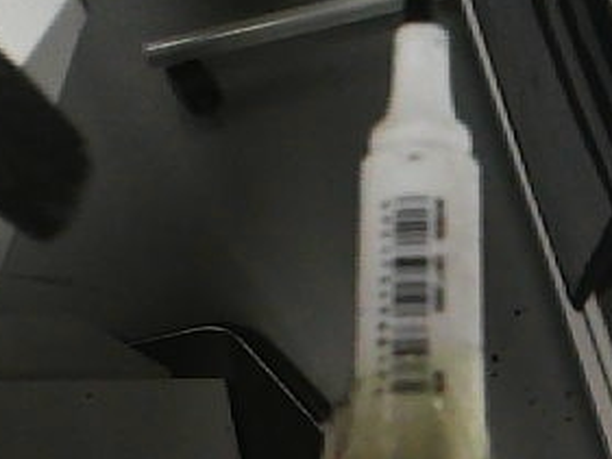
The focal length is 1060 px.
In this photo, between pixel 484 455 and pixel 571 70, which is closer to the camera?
pixel 484 455

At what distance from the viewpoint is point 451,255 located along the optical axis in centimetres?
11.4

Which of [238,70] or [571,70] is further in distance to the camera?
[238,70]

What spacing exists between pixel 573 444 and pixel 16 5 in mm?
822

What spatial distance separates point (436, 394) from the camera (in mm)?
107

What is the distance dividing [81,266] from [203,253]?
0.135 meters

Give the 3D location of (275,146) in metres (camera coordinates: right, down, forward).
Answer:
(-0.034, -0.094, 1.232)

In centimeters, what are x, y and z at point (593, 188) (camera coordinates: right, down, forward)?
(14.8, -2.2, 54.0)

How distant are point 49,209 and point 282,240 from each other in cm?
106.4

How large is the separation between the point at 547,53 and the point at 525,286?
612 mm

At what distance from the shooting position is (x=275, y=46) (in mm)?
1268

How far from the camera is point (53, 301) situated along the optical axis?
3.963 ft

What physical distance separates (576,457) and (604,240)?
58.6 cm

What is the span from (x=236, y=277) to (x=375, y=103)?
0.840ft

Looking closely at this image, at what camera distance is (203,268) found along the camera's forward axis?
1.198m

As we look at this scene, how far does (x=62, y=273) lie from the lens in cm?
121.7

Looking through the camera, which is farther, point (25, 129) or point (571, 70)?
point (571, 70)

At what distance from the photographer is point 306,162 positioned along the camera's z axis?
4.009 ft

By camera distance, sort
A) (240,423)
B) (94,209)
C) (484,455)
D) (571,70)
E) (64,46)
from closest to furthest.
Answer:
(484,455), (64,46), (571,70), (240,423), (94,209)

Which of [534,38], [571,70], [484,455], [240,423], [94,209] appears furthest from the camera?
[94,209]

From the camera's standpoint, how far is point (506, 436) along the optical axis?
109.8 centimetres

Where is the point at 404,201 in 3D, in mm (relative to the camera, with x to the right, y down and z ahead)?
(11, -3, 117)

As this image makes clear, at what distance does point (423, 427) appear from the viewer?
0.346ft
